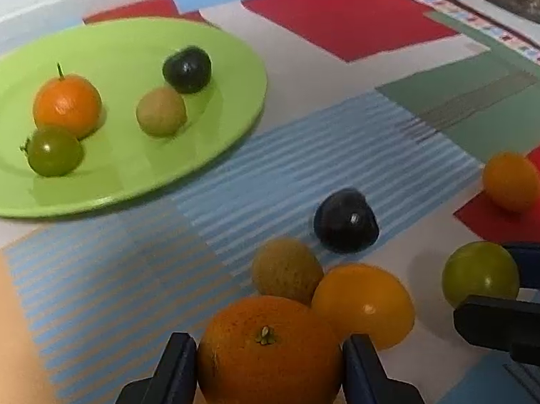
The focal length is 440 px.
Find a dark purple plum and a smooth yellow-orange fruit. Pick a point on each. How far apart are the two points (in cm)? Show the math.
Dark purple plum: at (346, 221), depth ≈ 17.9 cm
Smooth yellow-orange fruit: at (364, 306), depth ≈ 14.4 cm
Difference in the image plane ≈ 3.0 cm
Depth difference = 17.9 - 14.4 = 3.5 cm
Distance = sqrt(difference in the image plane^2 + depth difference^2) = sqrt(3.0^2 + 3.5^2) = 4.6 cm
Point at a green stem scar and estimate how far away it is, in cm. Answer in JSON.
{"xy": [266, 335], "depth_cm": 11.1}
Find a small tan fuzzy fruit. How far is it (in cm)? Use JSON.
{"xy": [287, 267], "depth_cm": 16.0}
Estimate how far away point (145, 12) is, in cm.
34.4
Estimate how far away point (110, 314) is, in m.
0.166
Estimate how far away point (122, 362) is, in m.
0.153
